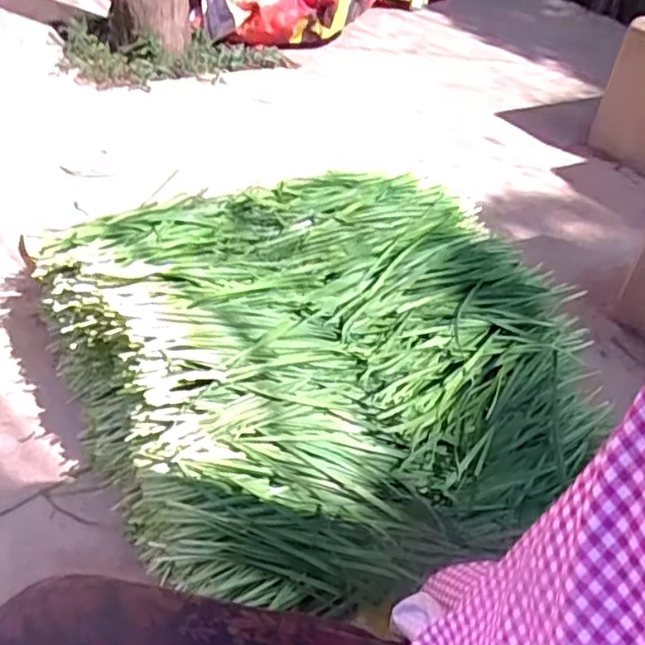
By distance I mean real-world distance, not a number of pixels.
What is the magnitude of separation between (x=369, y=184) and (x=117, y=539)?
0.660 meters

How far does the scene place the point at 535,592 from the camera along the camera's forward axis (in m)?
0.222

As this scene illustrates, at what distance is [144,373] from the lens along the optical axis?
652 millimetres

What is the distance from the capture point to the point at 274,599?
654 mm

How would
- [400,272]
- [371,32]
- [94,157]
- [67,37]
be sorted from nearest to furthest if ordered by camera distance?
[400,272] < [94,157] < [67,37] < [371,32]

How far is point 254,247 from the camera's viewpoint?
2.959ft

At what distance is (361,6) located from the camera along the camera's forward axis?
2.046 meters

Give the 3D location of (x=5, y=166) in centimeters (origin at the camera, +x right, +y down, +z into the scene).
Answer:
(-69.4, -33.6, 141.8)

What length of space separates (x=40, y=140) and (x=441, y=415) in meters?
1.278

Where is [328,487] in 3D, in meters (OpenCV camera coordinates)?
(0.006, 0.181, 0.678)

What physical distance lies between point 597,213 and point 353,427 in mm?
1208

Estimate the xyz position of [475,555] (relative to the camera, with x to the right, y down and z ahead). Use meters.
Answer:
(0.186, 0.283, 0.743)

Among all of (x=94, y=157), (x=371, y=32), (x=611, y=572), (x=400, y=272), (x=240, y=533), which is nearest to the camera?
(x=611, y=572)

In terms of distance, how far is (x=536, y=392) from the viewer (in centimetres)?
88.4

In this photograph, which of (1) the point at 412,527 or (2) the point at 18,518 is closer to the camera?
(1) the point at 412,527

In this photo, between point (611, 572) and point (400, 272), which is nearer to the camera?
point (611, 572)

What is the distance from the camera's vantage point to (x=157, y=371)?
648 mm

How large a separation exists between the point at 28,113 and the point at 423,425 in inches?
55.33

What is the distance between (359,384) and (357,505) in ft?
0.462

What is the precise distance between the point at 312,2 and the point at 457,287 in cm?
124.8

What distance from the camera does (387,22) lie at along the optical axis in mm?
2330

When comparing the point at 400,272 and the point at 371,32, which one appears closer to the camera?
the point at 400,272

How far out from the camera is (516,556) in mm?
258
